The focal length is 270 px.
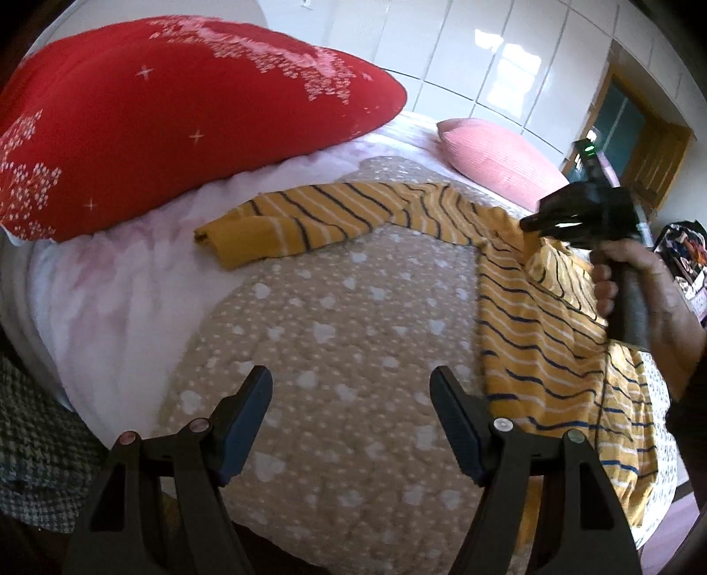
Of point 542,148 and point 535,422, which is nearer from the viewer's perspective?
point 535,422

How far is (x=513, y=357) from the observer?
0.222 meters

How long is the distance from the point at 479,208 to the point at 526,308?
247 millimetres

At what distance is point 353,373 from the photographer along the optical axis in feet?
0.583

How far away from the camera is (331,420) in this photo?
0.497ft

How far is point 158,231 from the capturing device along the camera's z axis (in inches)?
8.82

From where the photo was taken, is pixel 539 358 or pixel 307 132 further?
pixel 307 132

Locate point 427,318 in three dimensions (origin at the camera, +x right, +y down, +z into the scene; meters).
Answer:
(0.066, 0.019, 0.232)

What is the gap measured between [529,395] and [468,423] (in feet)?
0.563

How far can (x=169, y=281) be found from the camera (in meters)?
0.188

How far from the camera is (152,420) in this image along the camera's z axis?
121 mm

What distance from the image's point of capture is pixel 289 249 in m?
0.234

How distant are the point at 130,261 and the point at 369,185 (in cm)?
29.2

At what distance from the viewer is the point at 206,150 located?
0.238m

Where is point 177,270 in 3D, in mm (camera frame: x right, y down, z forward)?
(-150, -23, 199)

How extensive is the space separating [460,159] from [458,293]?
40.7cm

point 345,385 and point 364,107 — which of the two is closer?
point 345,385

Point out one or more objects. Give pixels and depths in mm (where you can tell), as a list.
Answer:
- pink pillow (494, 163): 485 mm
- white sheet (110, 288)
- large red pillow (168, 119): 173 mm
- beige dotted quilt (335, 319): 204 mm
